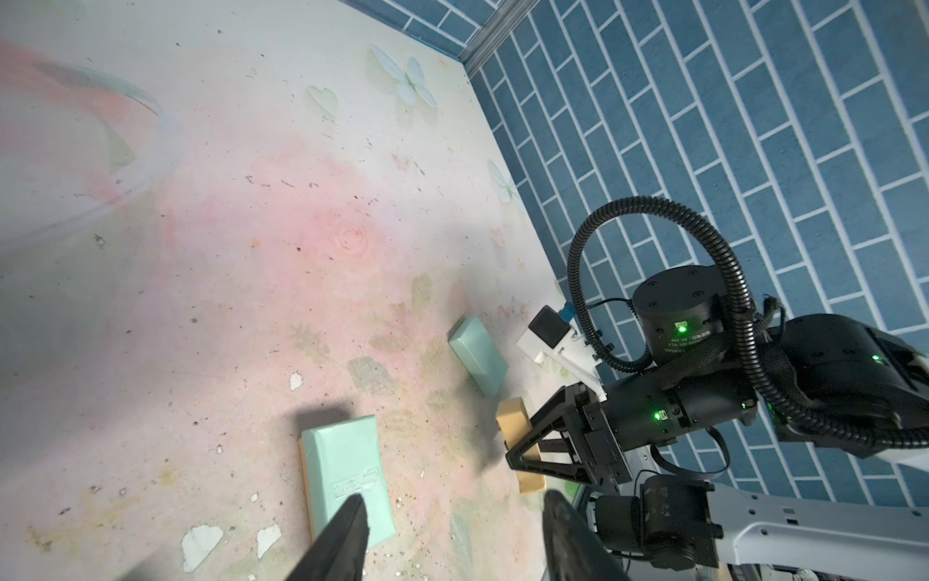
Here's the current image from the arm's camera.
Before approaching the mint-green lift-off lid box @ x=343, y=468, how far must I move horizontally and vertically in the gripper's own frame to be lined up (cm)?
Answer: 7.4 cm left, then 10.0 cm down
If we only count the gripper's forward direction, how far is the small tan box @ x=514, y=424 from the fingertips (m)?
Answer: 0.172 m
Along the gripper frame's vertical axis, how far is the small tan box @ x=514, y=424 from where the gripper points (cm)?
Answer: 14.6 cm down
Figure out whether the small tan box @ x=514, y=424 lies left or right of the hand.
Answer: right
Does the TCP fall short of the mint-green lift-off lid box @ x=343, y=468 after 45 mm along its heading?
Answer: yes
